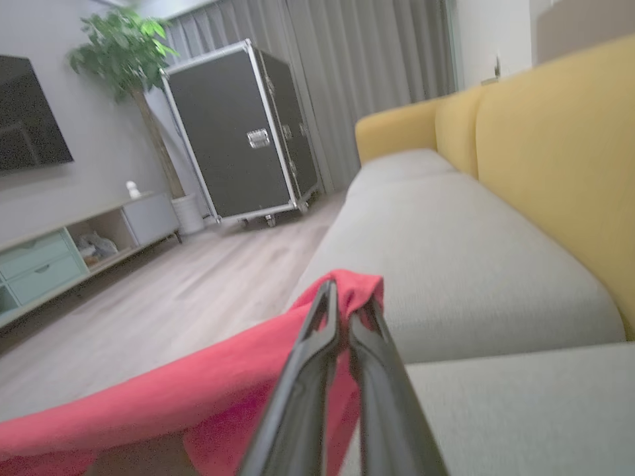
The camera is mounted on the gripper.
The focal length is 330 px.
Q1. How far are the yellow backrest @ x=612, y=165 and the low cabinet @ x=17, y=264 from each other?
A) 12.5 feet B) 8.0 feet
A1. B

Q2. What's the distance from my viewpoint to the low cabinet @ x=17, y=264?
A) 5.9 feet B) 49.6 feet C) 11.9 feet D) 24.3 feet
A2. A

Q3. Depth to the yellow backrest @ x=612, y=165, please.
A) 1.5 feet B) 0.8 feet
A3. A

Q4. What's the length of the vector from the potted plant @ x=116, y=46 to pixel x=348, y=166?
A) 12.3 feet B) 7.3 feet
A4. B

Q5. distance from pixel x=616, y=33 to pixel x=272, y=260?
A) 3.6 feet B) 5.7 feet C) 9.0 feet
A5. B

Q6. Out of the potted plant @ x=116, y=46 and pixel x=23, y=226, which one is the farther away?
A) the potted plant @ x=116, y=46 B) pixel x=23, y=226
A6. A

Q7. How much distance separates the camera from pixel x=272, y=260?
A) 6.5 feet B) 13.5 feet
A7. A

Q8. Depth estimate for pixel x=283, y=384, please.
A8. 0.2 feet.

